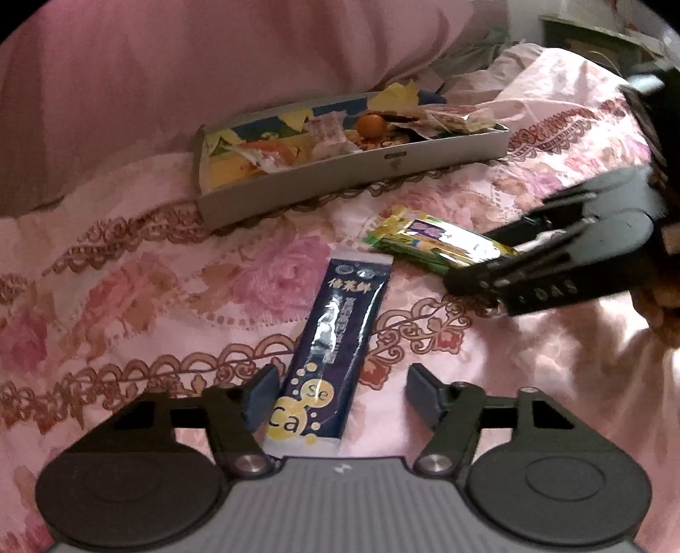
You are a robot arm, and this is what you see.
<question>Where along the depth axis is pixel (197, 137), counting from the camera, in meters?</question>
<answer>Approximately 0.388m</answer>
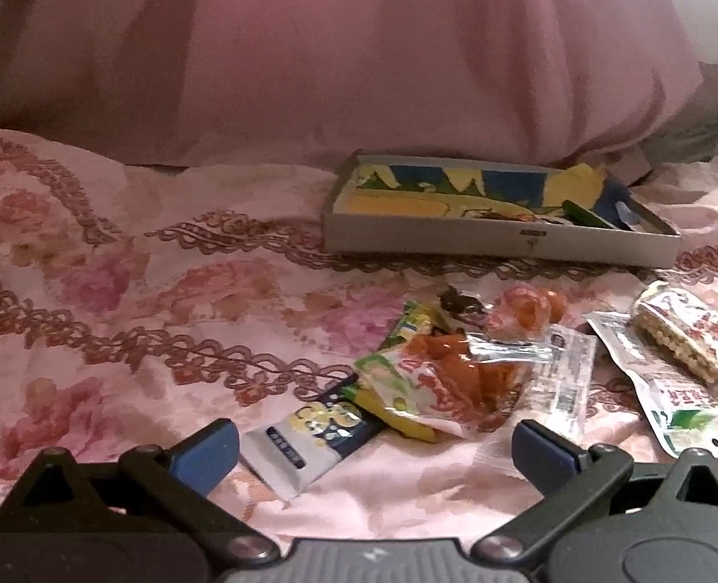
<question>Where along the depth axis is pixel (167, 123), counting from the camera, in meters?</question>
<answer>Approximately 0.704m</answer>
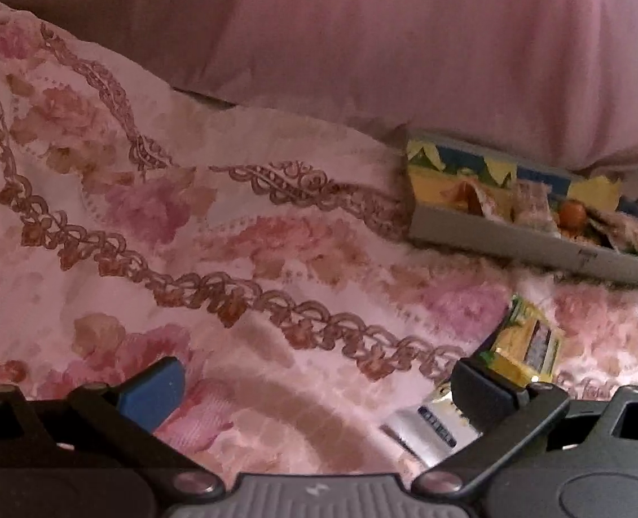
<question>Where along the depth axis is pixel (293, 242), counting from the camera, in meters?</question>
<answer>Approximately 0.352m</answer>
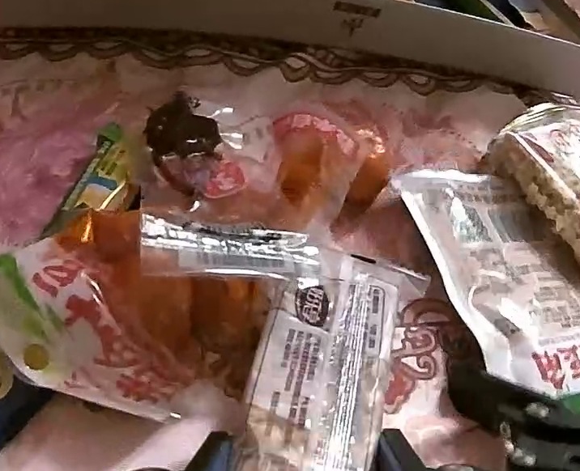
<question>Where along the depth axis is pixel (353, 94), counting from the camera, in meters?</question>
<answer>Approximately 0.302m</answer>
